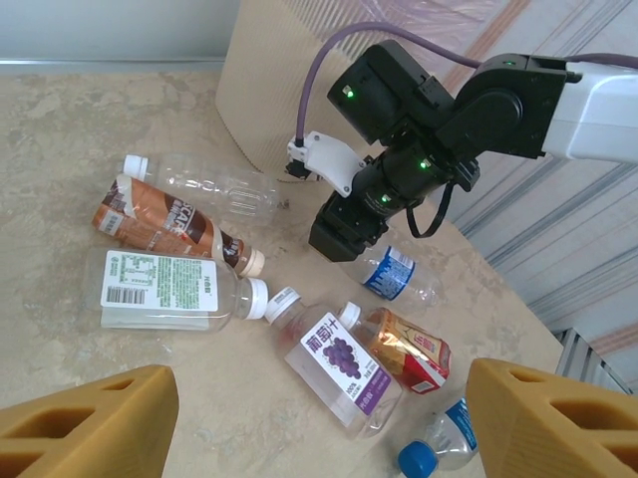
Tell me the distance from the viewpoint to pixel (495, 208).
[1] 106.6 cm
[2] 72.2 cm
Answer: 2
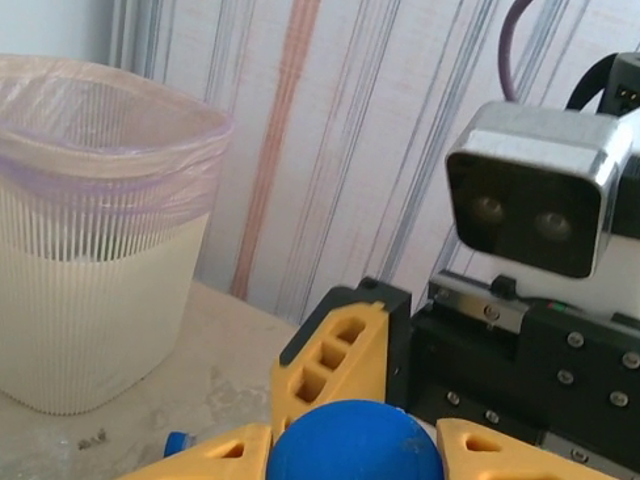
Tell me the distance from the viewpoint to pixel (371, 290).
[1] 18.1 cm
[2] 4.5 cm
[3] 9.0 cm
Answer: 1
